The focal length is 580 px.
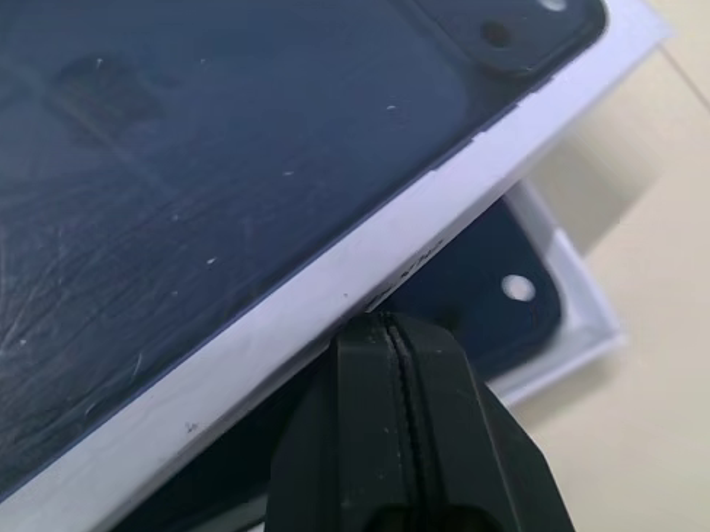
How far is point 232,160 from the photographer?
3.67 inches

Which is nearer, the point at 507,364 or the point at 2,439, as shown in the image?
the point at 2,439

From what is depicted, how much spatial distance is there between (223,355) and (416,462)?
31mm

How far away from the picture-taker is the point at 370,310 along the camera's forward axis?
0.091 m

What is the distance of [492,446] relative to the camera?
0.064 metres

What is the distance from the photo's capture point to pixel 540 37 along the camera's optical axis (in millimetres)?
114

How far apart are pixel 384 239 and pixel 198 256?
1.13 inches

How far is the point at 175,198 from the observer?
3.50 inches

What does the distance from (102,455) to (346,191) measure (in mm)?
54

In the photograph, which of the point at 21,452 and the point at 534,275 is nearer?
the point at 21,452

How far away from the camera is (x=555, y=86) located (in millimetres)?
109

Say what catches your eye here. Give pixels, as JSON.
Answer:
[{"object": "phone", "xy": [480, 287]}, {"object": "white box", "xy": [587, 326]}]

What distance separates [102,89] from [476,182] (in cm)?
6.3

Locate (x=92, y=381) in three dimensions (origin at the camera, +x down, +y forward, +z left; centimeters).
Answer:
(1.6, 7.5, 3.6)

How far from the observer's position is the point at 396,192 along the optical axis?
9.4cm

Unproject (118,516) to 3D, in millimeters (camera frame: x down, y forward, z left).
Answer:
(33, 72, 31)

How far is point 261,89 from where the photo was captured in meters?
0.099
